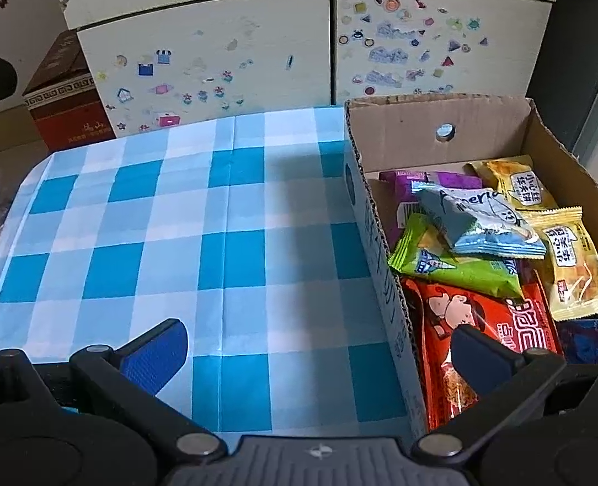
Query: Depth check: which is nearer the camera, pixel [137, 416] or pixel [91, 16]?
Result: pixel [137, 416]
Query: Depth check: which is nearer the camera, pixel [171, 278] or pixel [530, 410]?
Result: pixel [530, 410]
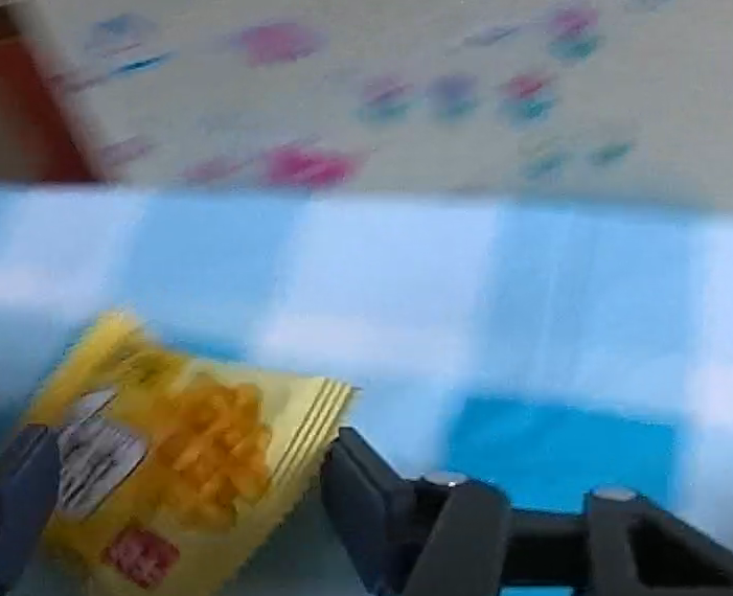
Query: Depth check: which is nearer the camera, pixel [339, 179] or pixel [192, 415]?
Result: pixel [192, 415]
Query: Depth check: which is nearer the camera, pixel [706, 12] or pixel [682, 246]?
Result: pixel [706, 12]
